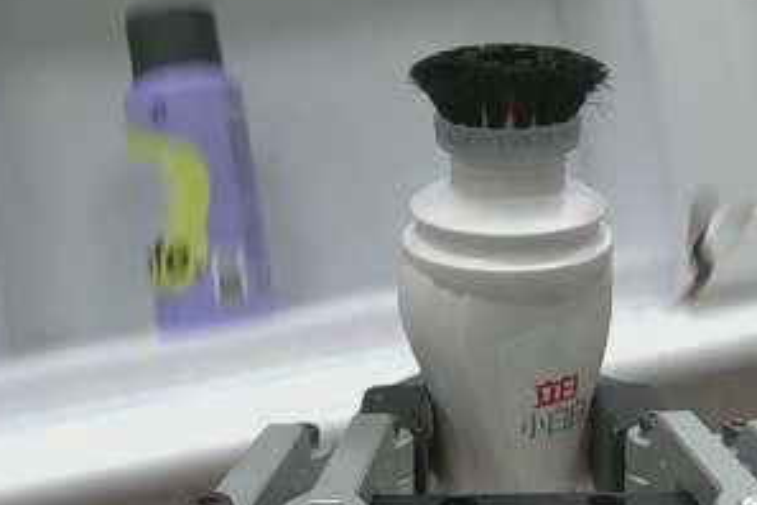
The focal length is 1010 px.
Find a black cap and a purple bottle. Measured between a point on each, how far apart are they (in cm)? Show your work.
Black cap: at (174, 34), depth ≈ 36.8 cm
Purple bottle: at (184, 110), depth ≈ 35.9 cm
Offset across the image ≈ 2.9 cm
Depth offset = 36.8 − 35.9 = 0.9 cm
Total distance = √(offset across the image² + depth offset²) = √(2.9² + 0.9²) = 3.0 cm
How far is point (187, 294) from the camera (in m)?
0.354
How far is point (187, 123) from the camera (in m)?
0.358
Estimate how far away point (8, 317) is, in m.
0.414
